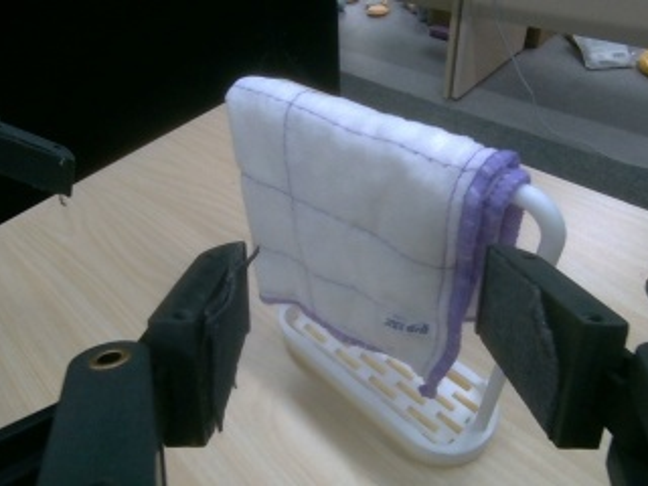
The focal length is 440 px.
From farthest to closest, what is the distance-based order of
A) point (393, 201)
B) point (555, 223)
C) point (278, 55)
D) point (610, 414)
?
point (278, 55)
point (393, 201)
point (555, 223)
point (610, 414)

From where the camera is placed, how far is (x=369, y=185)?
171mm

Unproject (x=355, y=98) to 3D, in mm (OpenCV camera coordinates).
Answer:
(131, -602, 1827)

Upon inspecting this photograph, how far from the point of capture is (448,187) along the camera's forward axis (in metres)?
0.147

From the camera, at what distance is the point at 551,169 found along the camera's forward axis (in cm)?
140.0

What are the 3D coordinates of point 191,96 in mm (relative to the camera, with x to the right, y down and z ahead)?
(-385, -427, 1276)

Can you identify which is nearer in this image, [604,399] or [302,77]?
[604,399]

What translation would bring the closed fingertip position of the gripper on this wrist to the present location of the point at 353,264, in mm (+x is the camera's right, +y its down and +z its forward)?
(5, 4, 96)

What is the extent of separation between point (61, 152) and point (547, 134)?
162.6 cm

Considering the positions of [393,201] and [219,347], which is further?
[393,201]

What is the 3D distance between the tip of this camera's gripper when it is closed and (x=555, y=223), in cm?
7.2

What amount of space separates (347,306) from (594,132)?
1.625m

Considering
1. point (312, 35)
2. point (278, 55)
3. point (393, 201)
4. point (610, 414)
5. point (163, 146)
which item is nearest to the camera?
point (610, 414)

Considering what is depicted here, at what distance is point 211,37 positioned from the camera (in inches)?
49.49

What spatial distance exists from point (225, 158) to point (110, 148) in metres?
0.749

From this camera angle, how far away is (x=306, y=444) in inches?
11.02

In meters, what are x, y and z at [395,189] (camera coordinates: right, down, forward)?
(0.027, -0.020, 0.162)

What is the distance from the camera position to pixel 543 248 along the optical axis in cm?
14.6

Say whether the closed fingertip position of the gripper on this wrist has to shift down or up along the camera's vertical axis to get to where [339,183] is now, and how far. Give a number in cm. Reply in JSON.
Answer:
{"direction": "up", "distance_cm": 3.1}

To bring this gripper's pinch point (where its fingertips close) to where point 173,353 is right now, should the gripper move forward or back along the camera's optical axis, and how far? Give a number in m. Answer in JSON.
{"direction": "back", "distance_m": 0.045}

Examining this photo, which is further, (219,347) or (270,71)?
(270,71)

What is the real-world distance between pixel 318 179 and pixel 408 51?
6.921 feet

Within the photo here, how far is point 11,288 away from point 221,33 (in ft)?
3.589

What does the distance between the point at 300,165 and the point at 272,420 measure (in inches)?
7.24

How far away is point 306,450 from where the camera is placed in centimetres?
27.7

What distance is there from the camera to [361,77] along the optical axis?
1.947 m

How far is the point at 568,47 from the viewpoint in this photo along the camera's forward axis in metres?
1.929
